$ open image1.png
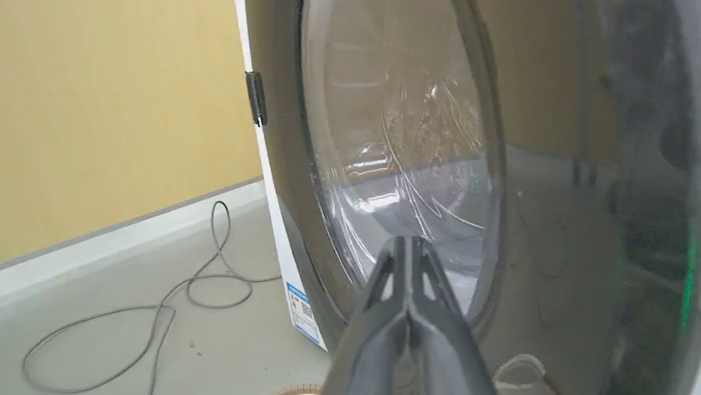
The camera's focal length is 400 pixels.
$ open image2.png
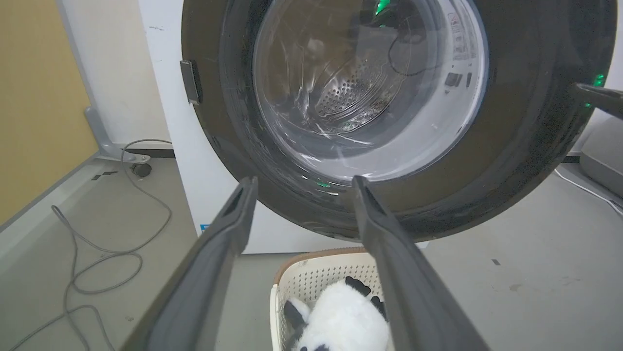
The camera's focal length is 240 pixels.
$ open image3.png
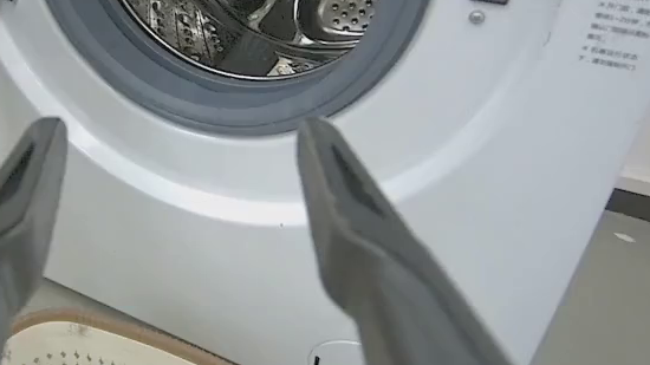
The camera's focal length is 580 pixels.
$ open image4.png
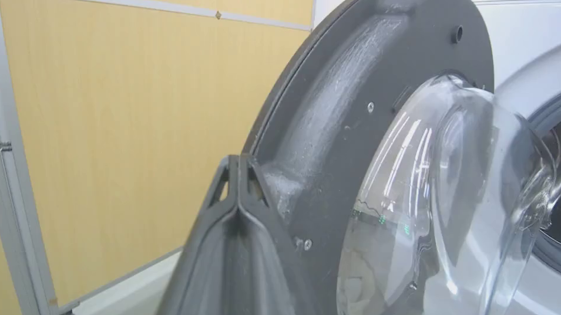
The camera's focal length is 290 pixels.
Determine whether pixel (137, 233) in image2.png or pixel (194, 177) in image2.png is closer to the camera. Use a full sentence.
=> Out of pixel (137, 233) in image2.png and pixel (194, 177) in image2.png, closest to the camera is pixel (194, 177) in image2.png.
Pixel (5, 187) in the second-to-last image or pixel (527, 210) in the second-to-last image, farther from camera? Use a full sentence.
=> Of pixel (5, 187) in the second-to-last image and pixel (527, 210) in the second-to-last image, the more distant from the viewpoint is pixel (527, 210) in the second-to-last image.
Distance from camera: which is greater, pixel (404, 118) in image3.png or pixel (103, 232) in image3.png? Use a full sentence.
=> Of pixel (404, 118) in image3.png and pixel (103, 232) in image3.png, the one farther from the camera is pixel (103, 232) in image3.png.
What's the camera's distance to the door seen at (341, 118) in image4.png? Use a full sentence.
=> Along the camera's viewing axis, the door seen at (341, 118) in image4.png is 19.2 centimeters out.
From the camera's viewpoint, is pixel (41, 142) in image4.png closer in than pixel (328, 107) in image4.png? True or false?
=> false
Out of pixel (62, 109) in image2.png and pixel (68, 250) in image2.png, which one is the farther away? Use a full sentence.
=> In terms of distance to the camera, between pixel (62, 109) in image2.png and pixel (68, 250) in image2.png the larger belongs to pixel (62, 109) in image2.png.
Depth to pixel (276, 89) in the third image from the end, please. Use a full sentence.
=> The image puts pixel (276, 89) in the third image from the end at a depth of 41.9 centimeters.
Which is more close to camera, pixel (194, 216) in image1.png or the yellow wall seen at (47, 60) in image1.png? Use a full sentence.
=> When pixel (194, 216) in image1.png and the yellow wall seen at (47, 60) in image1.png are compared by distance to the camera, the closer is the yellow wall seen at (47, 60) in image1.png.
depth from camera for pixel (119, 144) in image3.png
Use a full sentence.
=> In camera coordinates, pixel (119, 144) in image3.png has a depth of 54.4 centimeters.
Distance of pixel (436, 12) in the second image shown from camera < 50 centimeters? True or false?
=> true
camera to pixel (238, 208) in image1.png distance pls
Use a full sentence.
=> From where the picture was taken, pixel (238, 208) in image1.png is about 124.0 centimeters away.
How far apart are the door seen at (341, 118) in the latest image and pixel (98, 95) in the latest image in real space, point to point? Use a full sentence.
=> The estimated distance from pixel (98, 95) in the latest image to the door seen at (341, 118) in the latest image is 59.8 centimeters.
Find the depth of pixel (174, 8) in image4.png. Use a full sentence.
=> The z-distance from the camera to pixel (174, 8) in image4.png is 66.7 centimeters.
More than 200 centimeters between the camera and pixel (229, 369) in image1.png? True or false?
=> false
